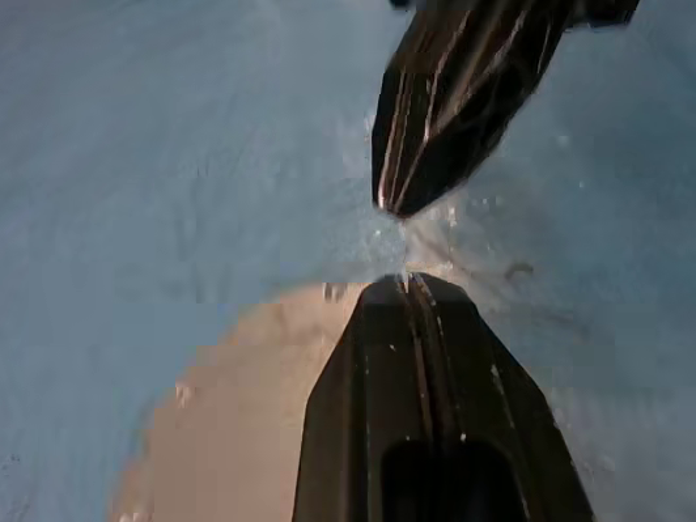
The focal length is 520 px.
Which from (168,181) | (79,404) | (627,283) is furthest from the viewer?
(168,181)

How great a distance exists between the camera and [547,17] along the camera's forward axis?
9.7cm

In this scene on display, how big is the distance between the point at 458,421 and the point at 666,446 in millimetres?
87

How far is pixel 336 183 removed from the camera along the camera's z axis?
0.197 metres

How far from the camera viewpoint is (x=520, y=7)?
9.4 centimetres

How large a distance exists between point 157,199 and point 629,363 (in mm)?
191

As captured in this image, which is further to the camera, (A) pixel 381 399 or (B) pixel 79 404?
(B) pixel 79 404

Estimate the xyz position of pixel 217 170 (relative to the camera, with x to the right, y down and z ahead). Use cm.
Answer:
(-5.7, -3.9, 22.5)

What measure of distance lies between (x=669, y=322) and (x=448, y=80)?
91 mm

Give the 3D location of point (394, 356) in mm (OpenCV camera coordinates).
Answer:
(6, 13, 71)

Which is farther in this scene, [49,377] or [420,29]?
[49,377]

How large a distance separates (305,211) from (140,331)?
0.239ft

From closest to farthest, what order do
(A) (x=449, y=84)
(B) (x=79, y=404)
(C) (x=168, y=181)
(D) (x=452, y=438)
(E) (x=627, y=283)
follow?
(D) (x=452, y=438) < (A) (x=449, y=84) < (E) (x=627, y=283) < (B) (x=79, y=404) < (C) (x=168, y=181)

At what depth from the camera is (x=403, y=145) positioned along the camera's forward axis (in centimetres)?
9.9

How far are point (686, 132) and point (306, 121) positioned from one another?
145 mm

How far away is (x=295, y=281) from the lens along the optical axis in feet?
0.574

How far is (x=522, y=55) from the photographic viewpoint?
0.317 ft

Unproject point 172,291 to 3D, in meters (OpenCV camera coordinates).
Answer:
(-0.065, 0.011, 0.191)

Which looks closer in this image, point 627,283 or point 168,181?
point 627,283

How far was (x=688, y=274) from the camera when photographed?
0.454 feet

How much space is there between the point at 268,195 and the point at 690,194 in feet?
0.480

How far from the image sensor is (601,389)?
128 mm

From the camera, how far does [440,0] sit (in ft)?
0.322
